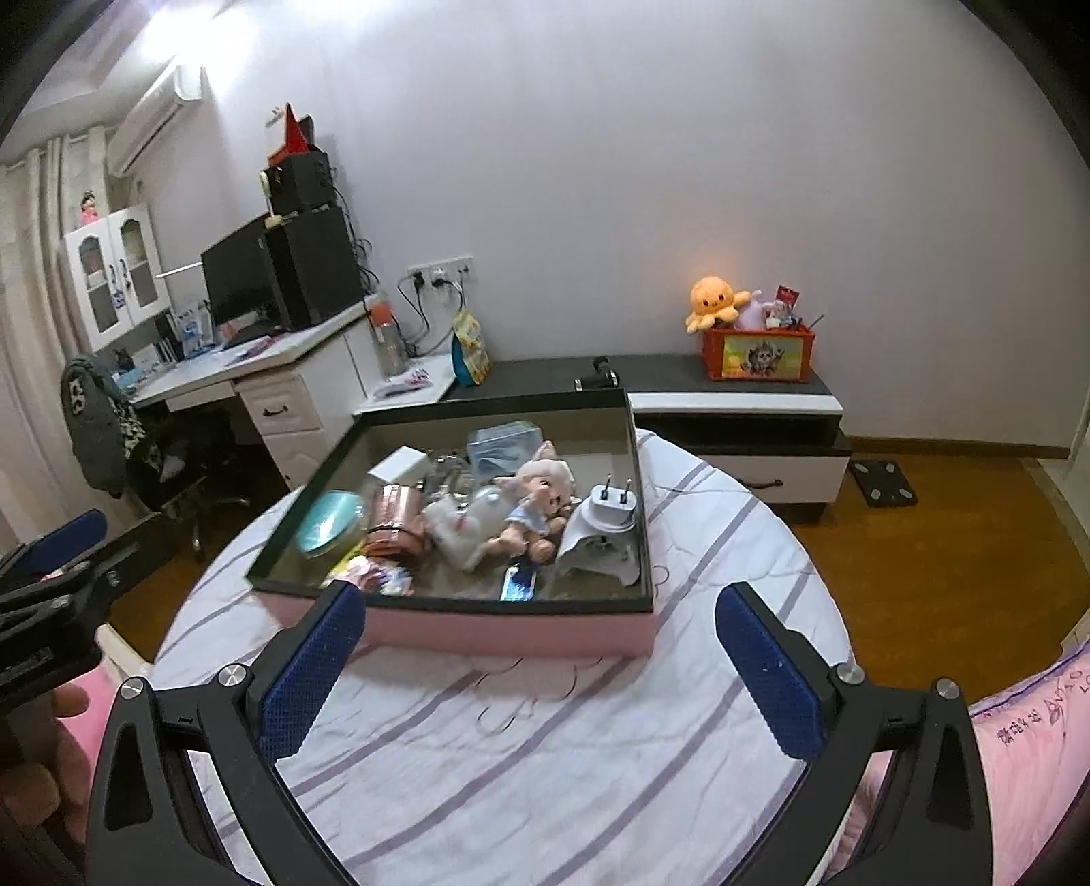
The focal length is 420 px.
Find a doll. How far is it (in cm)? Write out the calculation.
Pixel: (543, 481)
Edge pixels: (517, 555), (557, 458)
Size in the image = sqrt((557 - 517)^2 + (555 - 458)^2) = 105 px
Actual size: about 7.5 cm
Distance from the camera = focal length * actual size / size in the image = 420 * 7.5 / 105 = 30.0 cm
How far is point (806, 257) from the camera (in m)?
1.039
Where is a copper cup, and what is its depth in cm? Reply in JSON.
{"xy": [395, 527], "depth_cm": 29.4}
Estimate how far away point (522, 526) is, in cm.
27.5
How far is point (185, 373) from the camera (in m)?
1.286
